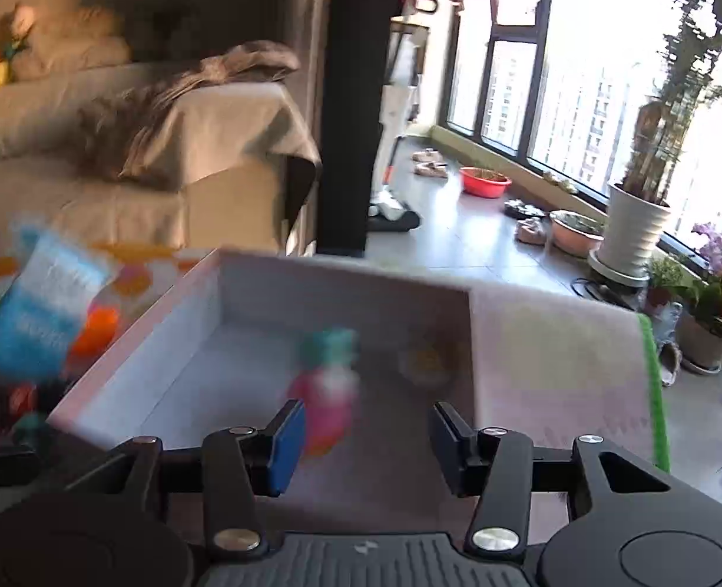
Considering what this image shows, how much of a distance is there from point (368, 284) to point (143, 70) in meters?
1.362

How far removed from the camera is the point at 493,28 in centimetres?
288.9

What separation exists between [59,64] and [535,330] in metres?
1.611

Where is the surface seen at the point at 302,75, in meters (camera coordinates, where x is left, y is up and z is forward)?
(0.155, 0.582, 1.064)

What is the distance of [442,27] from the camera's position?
350.1 cm

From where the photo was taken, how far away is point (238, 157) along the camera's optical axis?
86.9 cm

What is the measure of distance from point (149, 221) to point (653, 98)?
6.296 ft

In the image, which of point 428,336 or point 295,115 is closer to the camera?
point 428,336

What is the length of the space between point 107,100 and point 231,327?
1084 millimetres

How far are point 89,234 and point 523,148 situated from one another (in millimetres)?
2827

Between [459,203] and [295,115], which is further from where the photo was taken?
[459,203]

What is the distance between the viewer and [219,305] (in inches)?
13.51

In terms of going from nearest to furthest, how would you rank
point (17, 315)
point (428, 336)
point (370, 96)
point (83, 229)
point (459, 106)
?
point (17, 315), point (428, 336), point (83, 229), point (370, 96), point (459, 106)

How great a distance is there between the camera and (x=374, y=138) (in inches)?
56.78

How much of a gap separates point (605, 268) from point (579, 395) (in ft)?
5.439

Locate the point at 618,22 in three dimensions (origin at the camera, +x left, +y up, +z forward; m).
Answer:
(-1.473, 1.579, 1.858)

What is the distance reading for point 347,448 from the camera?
244mm

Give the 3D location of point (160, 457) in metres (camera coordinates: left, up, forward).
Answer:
(0.042, -0.034, 0.081)

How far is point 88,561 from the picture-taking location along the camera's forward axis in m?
0.043

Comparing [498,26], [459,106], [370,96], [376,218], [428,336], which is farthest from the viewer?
[459,106]

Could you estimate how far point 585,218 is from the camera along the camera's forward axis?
2.111 meters

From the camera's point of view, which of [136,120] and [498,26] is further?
[498,26]

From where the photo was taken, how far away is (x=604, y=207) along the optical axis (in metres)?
2.142
